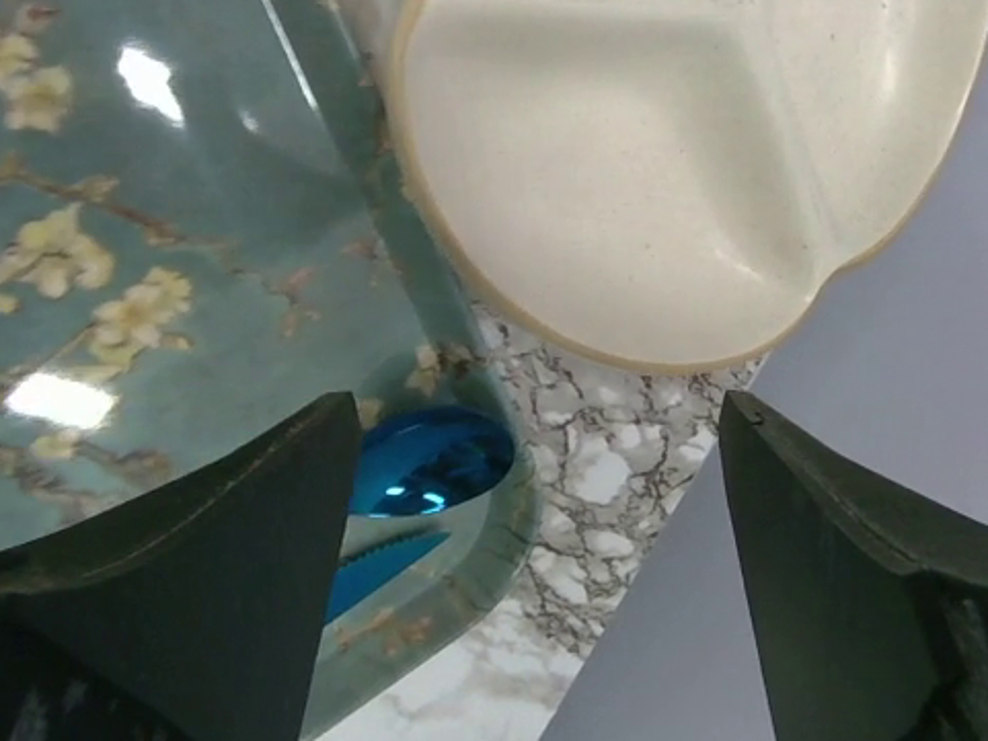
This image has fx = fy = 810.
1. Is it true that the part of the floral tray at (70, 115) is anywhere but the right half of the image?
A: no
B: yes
B: yes
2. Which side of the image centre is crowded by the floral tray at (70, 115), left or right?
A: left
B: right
A: left
